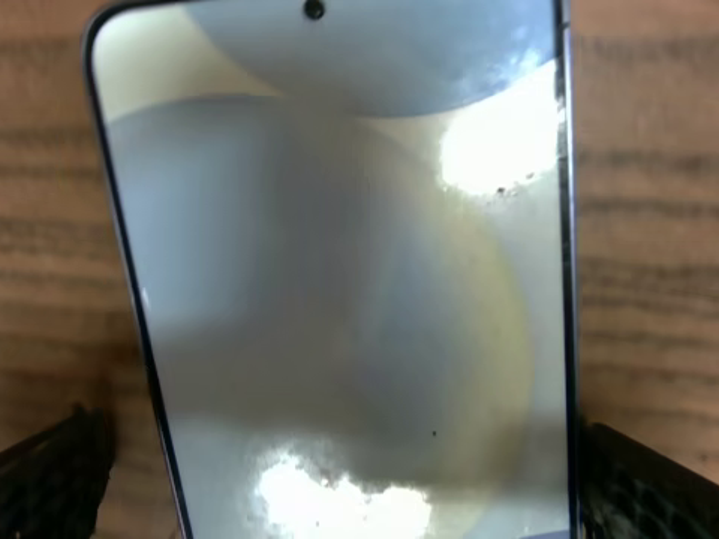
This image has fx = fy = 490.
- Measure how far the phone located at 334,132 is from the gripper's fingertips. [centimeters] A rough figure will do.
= 6
